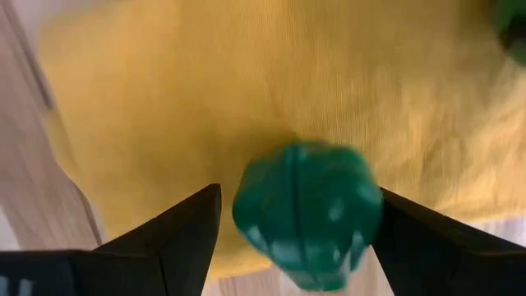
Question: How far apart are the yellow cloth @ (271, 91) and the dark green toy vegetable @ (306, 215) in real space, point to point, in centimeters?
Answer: About 4.6 cm apart.

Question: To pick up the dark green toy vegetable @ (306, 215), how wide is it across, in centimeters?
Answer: It measures about 4.9 cm.

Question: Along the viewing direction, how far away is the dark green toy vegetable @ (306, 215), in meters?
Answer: 0.076 m.

